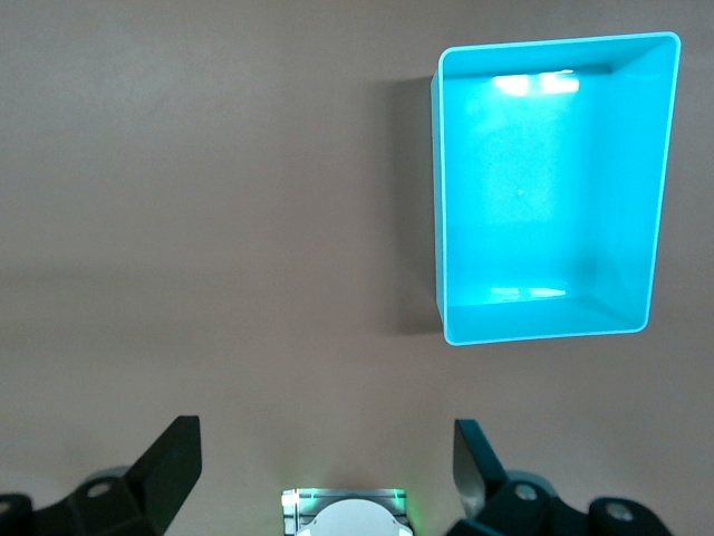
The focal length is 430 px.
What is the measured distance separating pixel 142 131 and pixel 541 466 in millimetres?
747

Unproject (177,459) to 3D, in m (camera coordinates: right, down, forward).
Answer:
(-0.056, 0.058, 0.131)

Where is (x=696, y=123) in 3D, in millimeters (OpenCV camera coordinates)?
(426, -185, 541)

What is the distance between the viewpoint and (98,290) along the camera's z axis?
58.7cm

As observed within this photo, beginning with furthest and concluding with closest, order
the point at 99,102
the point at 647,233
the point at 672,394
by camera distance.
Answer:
the point at 672,394 → the point at 99,102 → the point at 647,233

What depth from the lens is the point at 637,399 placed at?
643 millimetres

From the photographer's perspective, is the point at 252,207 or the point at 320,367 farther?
the point at 320,367

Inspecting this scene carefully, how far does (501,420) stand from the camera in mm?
648

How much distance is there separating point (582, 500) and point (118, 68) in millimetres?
912

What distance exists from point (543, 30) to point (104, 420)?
80.0 centimetres

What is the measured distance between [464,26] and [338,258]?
32.2 centimetres

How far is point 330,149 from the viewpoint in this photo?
543 millimetres

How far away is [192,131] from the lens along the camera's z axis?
535 millimetres

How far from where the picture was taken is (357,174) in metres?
0.552

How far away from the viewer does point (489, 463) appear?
117 millimetres

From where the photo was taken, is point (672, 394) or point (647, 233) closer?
point (647, 233)

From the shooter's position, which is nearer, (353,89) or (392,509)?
(353,89)

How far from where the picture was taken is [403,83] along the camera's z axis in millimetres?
525

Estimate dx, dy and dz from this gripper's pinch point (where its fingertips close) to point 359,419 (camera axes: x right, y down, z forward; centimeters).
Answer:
(1.1, 16.3, 48.0)

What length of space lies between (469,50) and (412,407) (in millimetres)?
473

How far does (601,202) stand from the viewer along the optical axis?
1.837ft

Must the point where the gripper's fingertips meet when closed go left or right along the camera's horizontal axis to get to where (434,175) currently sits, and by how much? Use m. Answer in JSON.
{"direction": "right", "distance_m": 0.105}

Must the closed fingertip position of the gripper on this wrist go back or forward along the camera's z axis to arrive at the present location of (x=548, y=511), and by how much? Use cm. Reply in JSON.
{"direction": "back", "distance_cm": 6.6}

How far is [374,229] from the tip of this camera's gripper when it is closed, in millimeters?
423

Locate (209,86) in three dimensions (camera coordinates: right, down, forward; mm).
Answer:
(-183, -223, 522)

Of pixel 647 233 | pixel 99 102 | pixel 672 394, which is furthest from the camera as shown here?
pixel 672 394

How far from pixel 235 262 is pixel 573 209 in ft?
1.494
